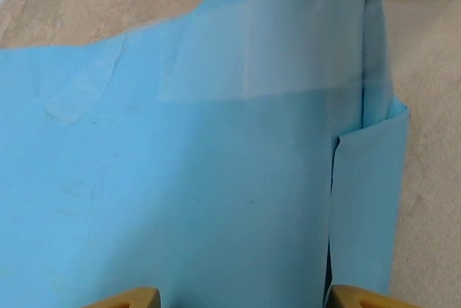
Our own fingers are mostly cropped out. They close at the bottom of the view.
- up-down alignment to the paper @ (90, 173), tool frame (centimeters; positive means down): -1.2
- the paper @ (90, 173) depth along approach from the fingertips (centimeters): 4.1
